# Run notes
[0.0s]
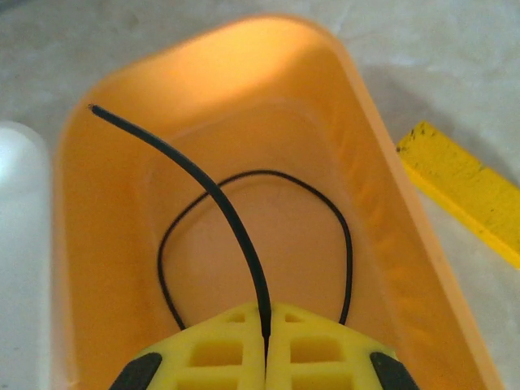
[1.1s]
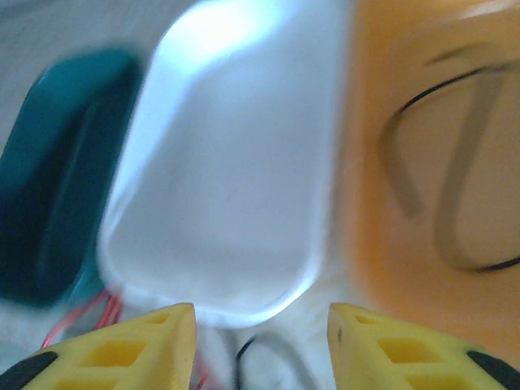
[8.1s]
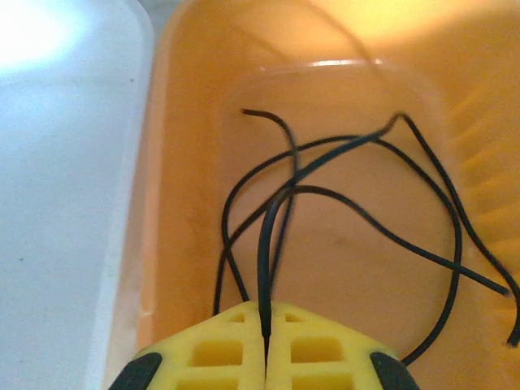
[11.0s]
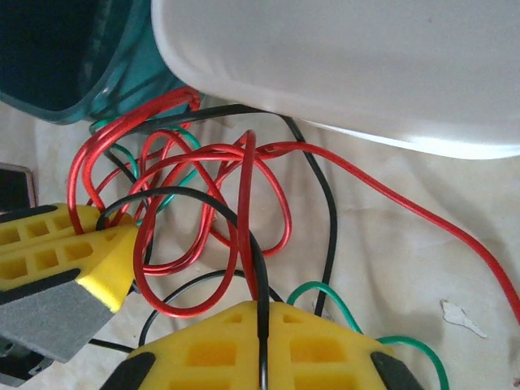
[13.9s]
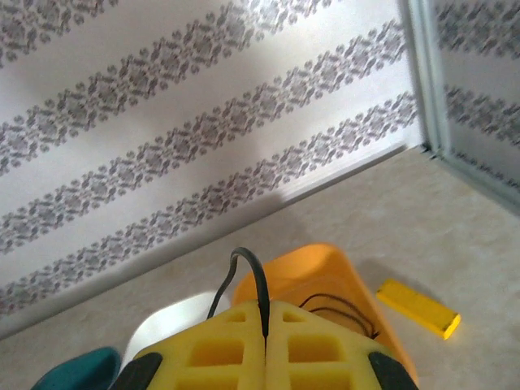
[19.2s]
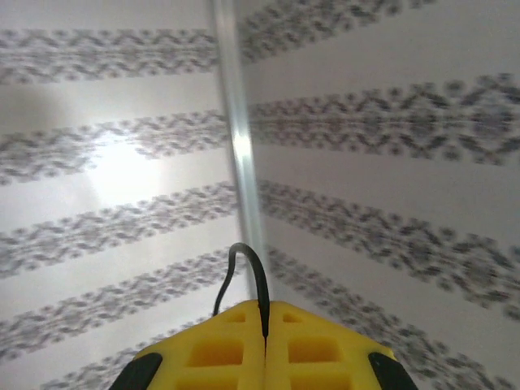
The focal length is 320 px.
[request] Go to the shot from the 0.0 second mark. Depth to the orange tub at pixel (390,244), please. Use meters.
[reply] Approx. 0.161m
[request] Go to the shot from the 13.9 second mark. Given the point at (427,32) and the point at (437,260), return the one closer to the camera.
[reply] The point at (437,260)
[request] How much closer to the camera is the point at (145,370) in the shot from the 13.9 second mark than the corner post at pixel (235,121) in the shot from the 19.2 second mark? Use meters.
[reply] 0.517m
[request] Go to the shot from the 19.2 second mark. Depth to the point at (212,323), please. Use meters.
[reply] Approx. 0.077m
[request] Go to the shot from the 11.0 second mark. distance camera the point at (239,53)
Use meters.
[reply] Approx. 0.151m
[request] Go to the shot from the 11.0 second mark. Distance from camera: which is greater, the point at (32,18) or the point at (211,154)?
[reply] The point at (32,18)
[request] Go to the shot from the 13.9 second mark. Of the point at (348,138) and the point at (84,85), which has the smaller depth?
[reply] The point at (84,85)
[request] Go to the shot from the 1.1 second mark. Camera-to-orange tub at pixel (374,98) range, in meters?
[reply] Approx. 0.246m
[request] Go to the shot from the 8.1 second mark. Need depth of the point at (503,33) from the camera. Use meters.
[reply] Approx. 0.143m
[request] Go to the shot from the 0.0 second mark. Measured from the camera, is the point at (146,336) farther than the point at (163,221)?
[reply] No
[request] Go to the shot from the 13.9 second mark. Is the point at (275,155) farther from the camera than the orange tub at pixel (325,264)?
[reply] Yes
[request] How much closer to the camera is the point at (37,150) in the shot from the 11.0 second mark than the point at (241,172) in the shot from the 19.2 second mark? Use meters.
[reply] 0.306m
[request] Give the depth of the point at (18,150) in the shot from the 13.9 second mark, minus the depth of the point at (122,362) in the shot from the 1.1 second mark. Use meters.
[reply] 0.476m
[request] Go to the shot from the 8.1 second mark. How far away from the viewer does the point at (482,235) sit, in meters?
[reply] Approx. 0.161m
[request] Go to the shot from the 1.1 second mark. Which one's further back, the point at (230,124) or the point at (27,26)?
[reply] The point at (27,26)
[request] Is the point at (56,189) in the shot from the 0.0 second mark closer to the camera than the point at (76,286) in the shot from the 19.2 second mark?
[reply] Yes
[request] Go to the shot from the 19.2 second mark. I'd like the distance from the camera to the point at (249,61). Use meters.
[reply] Approx. 0.532m
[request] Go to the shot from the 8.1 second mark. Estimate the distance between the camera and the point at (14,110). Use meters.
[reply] Approx. 0.203m
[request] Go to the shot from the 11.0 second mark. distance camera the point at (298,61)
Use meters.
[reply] Approx. 0.157m
